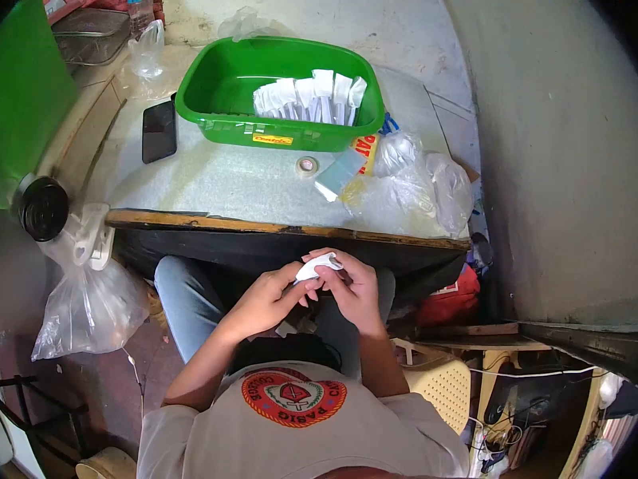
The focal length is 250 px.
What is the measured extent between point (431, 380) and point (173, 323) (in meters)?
0.70

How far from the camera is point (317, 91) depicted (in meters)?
0.42

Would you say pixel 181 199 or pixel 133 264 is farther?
pixel 133 264

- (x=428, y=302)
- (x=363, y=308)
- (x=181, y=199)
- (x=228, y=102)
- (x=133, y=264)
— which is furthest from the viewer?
(x=428, y=302)

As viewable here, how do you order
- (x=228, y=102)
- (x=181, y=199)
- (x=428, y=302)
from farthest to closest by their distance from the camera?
(x=428, y=302)
(x=228, y=102)
(x=181, y=199)

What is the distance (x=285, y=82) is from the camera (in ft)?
1.41

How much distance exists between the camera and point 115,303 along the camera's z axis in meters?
0.43

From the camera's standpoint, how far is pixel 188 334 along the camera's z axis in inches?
18.49

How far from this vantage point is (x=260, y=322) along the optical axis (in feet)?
0.98

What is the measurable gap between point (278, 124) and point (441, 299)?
1136 millimetres

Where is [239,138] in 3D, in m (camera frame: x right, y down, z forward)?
(-0.147, -0.190, 0.414)

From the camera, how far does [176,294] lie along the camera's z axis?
1.580 feet

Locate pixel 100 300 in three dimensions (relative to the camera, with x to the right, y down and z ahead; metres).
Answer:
(-0.495, 0.136, 0.377)

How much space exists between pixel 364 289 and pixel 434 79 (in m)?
0.82

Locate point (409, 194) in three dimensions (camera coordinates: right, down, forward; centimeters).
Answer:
(18.4, -9.2, 47.0)

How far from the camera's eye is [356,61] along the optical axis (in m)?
0.45

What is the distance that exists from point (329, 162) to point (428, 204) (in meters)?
0.22

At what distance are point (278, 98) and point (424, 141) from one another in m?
0.41

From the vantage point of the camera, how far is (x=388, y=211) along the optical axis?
0.47 metres

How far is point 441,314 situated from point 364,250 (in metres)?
0.84

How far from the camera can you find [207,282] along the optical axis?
56.8 centimetres

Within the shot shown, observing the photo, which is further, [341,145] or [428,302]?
[428,302]
